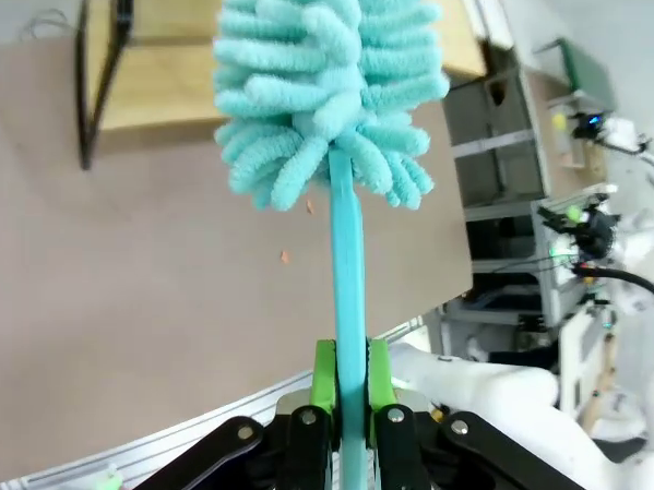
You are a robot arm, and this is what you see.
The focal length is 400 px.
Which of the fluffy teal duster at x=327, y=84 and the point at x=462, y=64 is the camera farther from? The point at x=462, y=64
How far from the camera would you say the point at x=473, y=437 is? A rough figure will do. 90 millimetres
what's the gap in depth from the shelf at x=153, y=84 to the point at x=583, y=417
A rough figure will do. 1439 millimetres
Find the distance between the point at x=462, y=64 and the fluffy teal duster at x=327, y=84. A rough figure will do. 340 millimetres
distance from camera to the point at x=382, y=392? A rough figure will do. 114 millimetres
